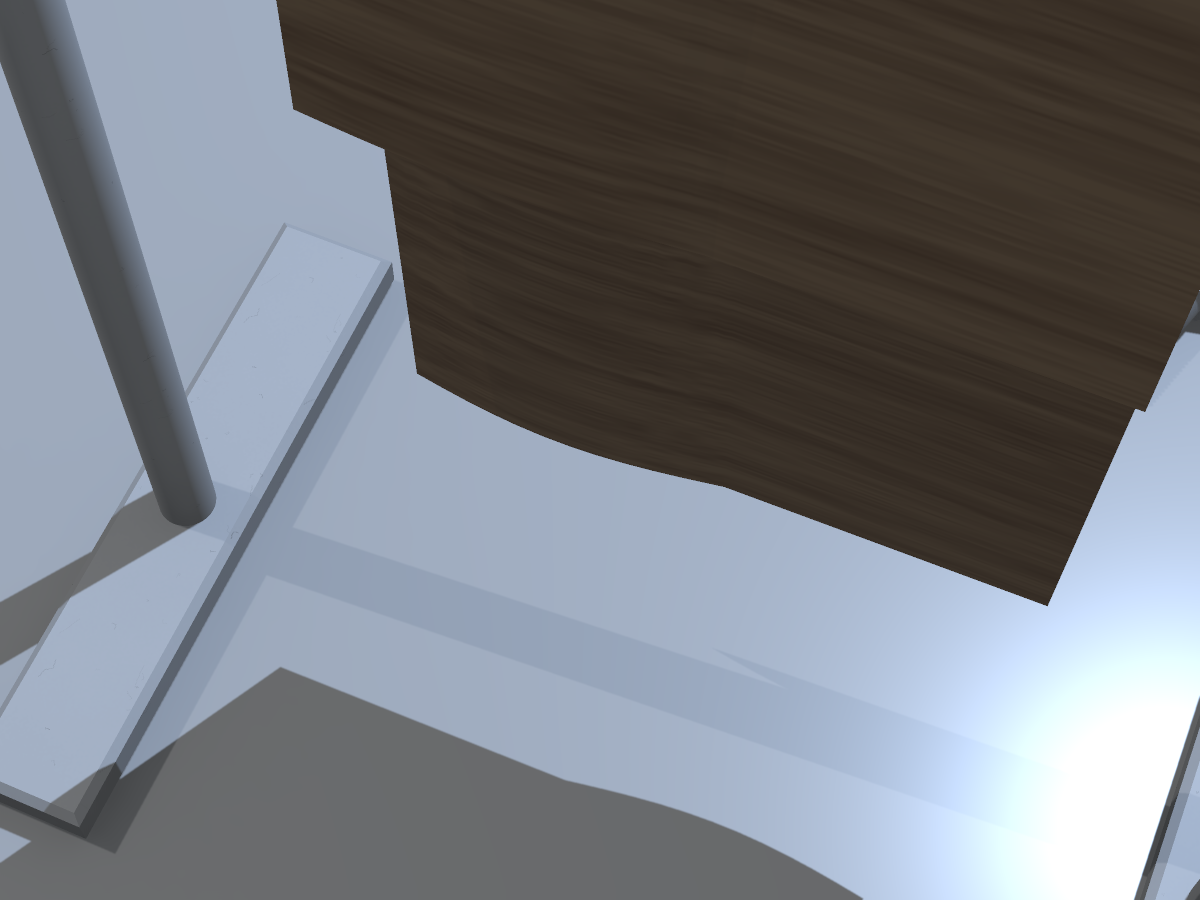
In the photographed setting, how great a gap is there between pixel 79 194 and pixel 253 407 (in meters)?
0.141

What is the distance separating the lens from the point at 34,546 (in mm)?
552

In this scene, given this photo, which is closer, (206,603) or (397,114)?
(397,114)

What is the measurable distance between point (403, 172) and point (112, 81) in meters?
0.238

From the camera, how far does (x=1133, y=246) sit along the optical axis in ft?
0.980

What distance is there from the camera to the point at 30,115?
0.400 meters

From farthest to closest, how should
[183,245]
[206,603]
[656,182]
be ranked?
[183,245], [206,603], [656,182]

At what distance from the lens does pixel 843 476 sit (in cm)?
43.6

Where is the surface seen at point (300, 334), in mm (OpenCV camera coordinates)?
(-73, -28, 566)

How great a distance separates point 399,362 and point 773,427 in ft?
0.552

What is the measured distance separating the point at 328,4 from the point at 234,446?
24.0 cm

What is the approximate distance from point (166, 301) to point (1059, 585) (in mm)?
232

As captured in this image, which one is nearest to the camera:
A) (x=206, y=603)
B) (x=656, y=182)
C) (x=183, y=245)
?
(x=656, y=182)

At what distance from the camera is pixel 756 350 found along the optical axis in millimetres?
408

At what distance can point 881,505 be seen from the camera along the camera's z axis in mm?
440

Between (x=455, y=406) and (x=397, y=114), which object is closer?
(x=397, y=114)

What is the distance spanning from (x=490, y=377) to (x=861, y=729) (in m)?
0.137

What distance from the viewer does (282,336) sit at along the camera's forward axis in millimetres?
565

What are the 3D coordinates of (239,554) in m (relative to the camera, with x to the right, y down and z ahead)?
(-0.085, 0.025, 0.547)

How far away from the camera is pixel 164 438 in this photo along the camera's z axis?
0.503m

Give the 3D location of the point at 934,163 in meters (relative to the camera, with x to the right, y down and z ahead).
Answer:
(0.044, -0.037, 0.301)

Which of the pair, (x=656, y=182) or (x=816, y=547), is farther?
(x=816, y=547)

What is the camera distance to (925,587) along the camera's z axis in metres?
0.549
